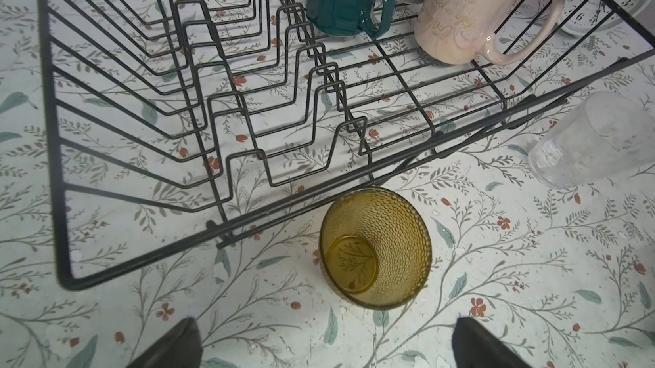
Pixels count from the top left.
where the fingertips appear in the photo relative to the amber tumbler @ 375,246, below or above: Below
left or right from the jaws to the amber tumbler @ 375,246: Right
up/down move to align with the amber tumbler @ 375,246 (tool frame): 2.6 in down
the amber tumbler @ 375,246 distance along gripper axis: 4.8 in
